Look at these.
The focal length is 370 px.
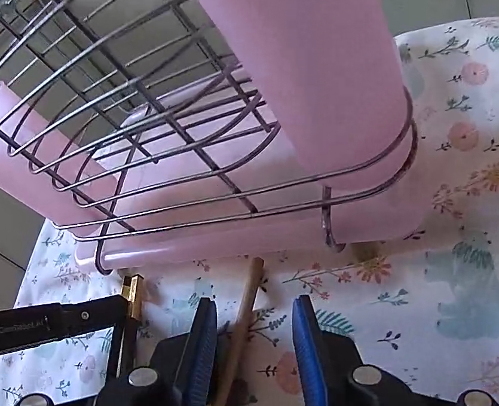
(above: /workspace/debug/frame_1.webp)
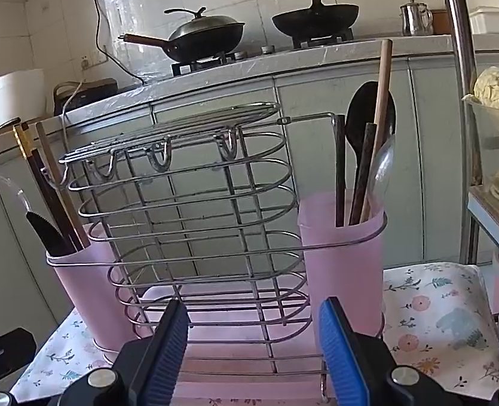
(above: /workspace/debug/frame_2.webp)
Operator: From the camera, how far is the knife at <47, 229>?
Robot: 27.8 cm
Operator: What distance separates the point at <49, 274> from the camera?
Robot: 107.2 cm
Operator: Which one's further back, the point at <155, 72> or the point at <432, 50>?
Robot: the point at <155, 72>
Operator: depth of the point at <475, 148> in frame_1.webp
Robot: 18.7 cm
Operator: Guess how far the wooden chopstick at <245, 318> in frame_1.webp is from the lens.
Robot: 20.3 cm
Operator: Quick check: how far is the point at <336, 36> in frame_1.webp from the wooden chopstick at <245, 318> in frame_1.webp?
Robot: 15.6 cm
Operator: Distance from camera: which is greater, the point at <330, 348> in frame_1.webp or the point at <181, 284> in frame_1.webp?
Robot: the point at <181, 284> in frame_1.webp
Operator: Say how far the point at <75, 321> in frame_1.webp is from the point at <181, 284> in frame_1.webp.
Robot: 7.8 cm
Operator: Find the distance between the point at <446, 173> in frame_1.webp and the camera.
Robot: 19.0 cm
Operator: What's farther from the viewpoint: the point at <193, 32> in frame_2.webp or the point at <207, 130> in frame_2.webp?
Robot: the point at <193, 32> in frame_2.webp
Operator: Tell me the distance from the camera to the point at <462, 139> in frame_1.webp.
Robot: 19.6 cm
